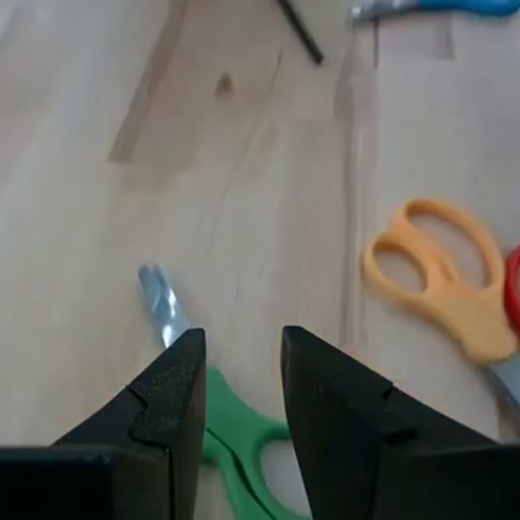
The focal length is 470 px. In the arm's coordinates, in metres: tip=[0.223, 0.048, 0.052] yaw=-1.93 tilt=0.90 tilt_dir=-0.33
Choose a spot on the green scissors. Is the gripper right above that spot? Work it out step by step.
Green scissors: pixel (239, 432)
Spot straight below the gripper: (236, 415)
Offset right in the picture ~ 0.000 m
Offset up in the picture ~ -0.006 m
Picture right, in the arm's axes = (cos(yaw), sin(yaw)) = (cos(-1.93), sin(-1.93)) = (-0.352, -0.936)
Picture up, in the arm's axes = (-sin(yaw), cos(yaw)) = (0.936, -0.352)
Move = offset right * picture right + offset up * picture up = 0.000 * (-0.352, -0.936) + (-0.006) * (0.936, -0.352) = (-0.006, 0.002) m
New position = tip + move = (0.223, 0.048) + (-0.006, 0.002) = (0.217, 0.050) m
Length of the move = sqrt((-0.006)**2 + 0.002**2) = 0.006 m
Lined up (within 0.02 m)? 0.006 < 0.02, so yes
